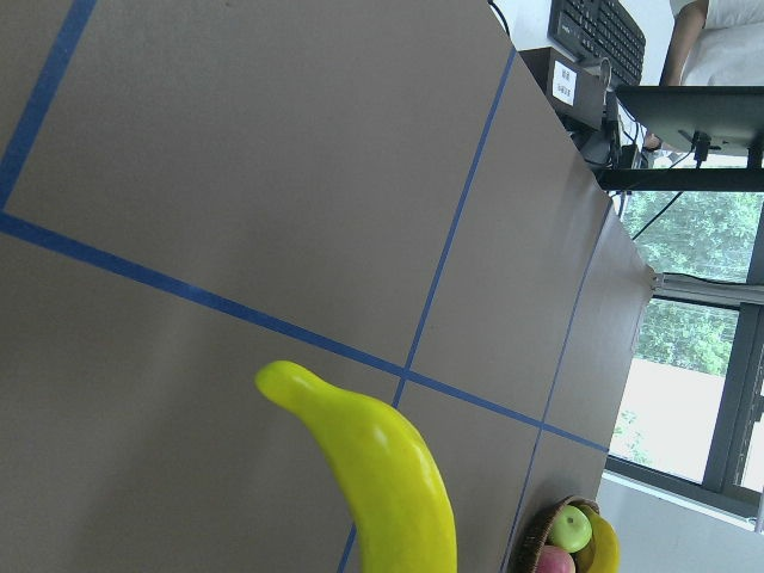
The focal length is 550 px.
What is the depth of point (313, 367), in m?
0.474
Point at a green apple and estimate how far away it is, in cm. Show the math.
Position in the image: (571, 528)
Edge pixels: (554, 521), (590, 539)
Span in pixels = sqrt((590 - 554)^2 + (539 - 521)^2) = 40 px
Actual span ≈ 6.4 cm
Depth = focal length * actual span / span in pixels = 550 * 6.4 / 40 = 88.0 cm
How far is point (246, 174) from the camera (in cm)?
39.4
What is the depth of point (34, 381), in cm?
31.0
